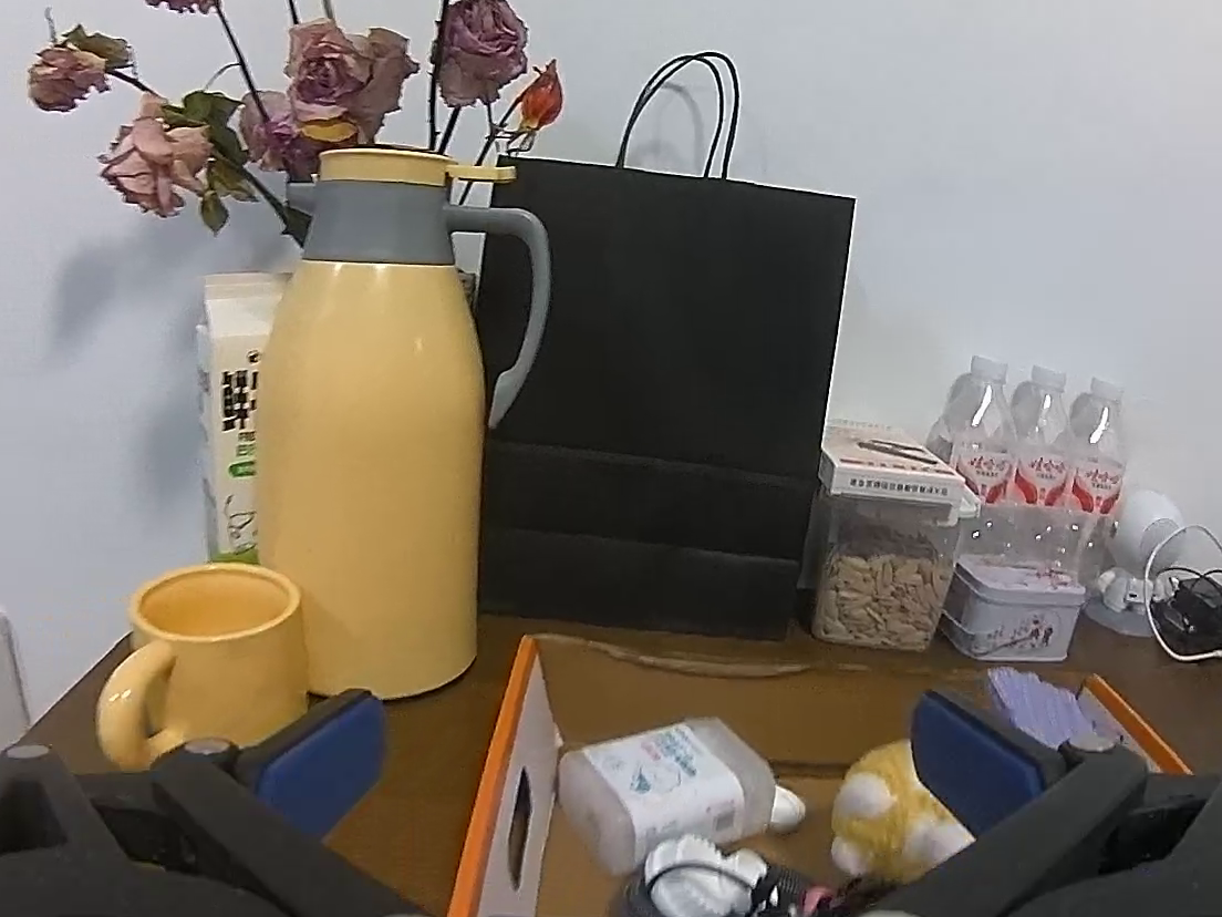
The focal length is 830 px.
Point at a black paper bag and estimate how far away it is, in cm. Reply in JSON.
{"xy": [652, 459], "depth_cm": 58.3}
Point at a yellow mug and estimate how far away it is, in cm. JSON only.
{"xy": [215, 663], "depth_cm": 35.6}
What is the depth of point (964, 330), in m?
0.674
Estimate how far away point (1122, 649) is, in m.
0.646
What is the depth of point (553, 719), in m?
0.428
